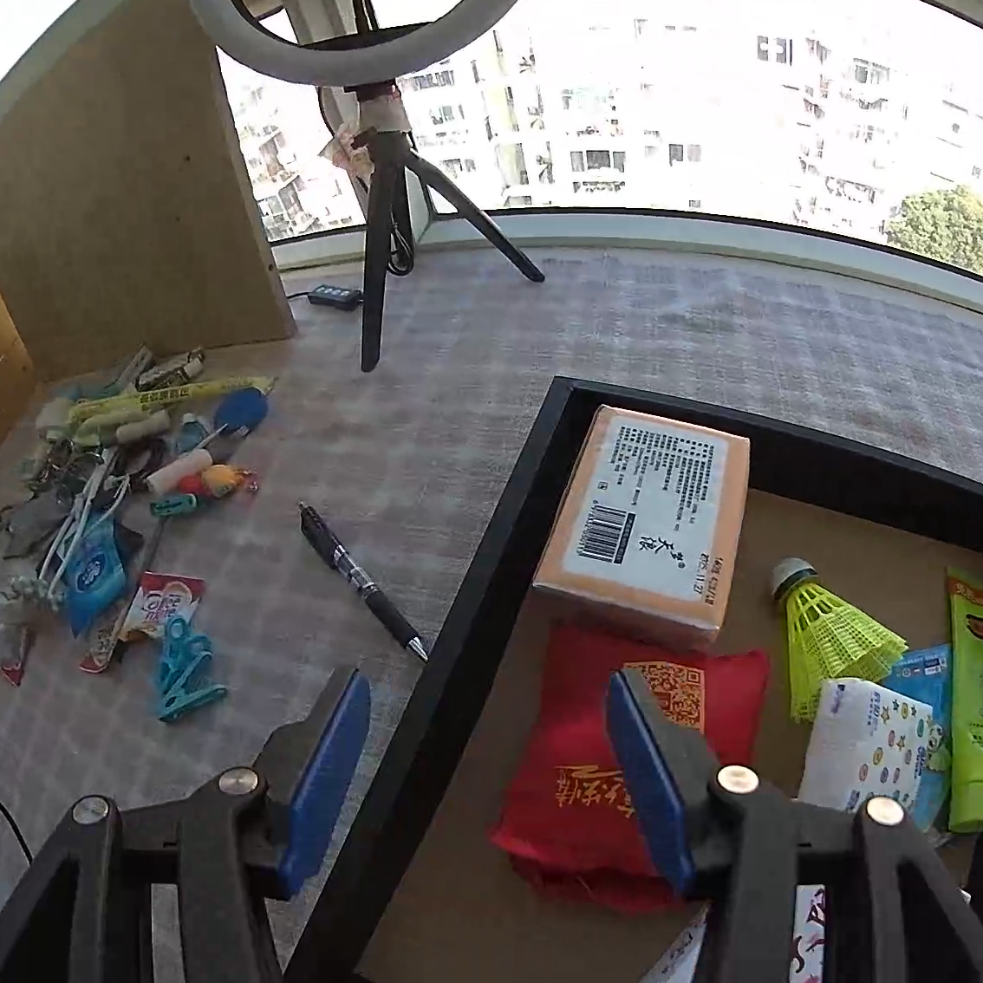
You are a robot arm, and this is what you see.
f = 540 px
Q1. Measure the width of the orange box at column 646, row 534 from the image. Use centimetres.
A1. 8.4 centimetres

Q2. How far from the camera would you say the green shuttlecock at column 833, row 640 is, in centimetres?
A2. 19.0 centimetres

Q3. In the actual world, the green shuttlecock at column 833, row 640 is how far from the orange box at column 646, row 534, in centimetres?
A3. 9.8 centimetres

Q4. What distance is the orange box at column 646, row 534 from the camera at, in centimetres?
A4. 23.0 centimetres

